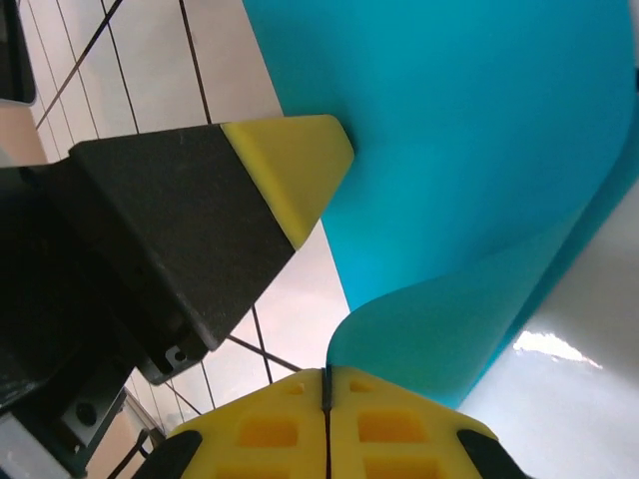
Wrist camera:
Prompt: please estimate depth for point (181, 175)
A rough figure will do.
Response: 9 cm

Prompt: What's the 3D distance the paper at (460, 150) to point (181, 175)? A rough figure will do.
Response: 7 cm

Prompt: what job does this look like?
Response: Folding or handling a flexible sheet

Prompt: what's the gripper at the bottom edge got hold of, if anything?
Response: Edge of a teal sheet

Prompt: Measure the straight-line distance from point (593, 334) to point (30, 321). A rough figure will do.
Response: 12 cm

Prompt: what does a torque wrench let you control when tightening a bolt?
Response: The tightening torque

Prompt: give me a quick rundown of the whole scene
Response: A pair of yellow gripper fingers at the bottom edge is pinching a curled teal sheet. A second black device with a yellow tip reaches in from the left and sits against or over the same sheet. The surroundings are a shiny white surface and pale areas crossed by dark lines.

